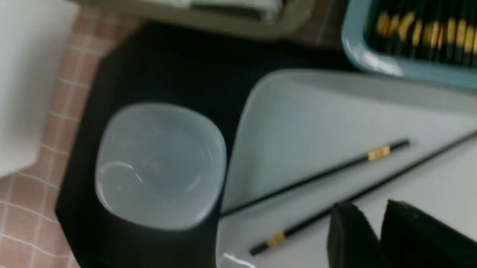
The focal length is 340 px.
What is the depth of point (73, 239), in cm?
36.3
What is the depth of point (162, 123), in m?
0.342
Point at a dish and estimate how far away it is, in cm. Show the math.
Position in the image: (161, 165)
Opposite edges: (99, 150), (223, 181)
Apparent size = sqrt((223 - 99)^2 + (181 - 150)^2) = 128 px
Real size: about 13.1 cm
Depth = focal length * real size / apparent size = 340 * 13.1 / 128 = 34.8 cm
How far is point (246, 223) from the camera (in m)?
0.340
